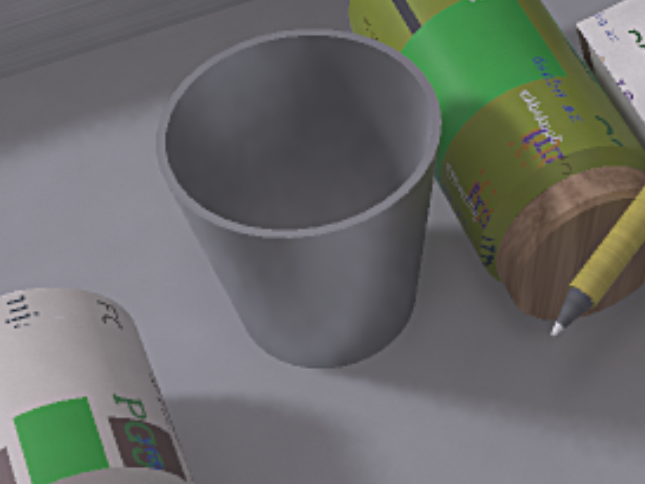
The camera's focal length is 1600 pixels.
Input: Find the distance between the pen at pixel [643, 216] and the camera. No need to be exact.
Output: 50 centimeters.
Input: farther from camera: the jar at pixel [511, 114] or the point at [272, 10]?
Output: The point at [272, 10].
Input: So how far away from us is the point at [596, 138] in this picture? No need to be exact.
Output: 52 centimeters.
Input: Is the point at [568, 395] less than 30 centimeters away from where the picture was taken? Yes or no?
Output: No.
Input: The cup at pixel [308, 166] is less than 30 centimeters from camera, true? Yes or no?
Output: No.
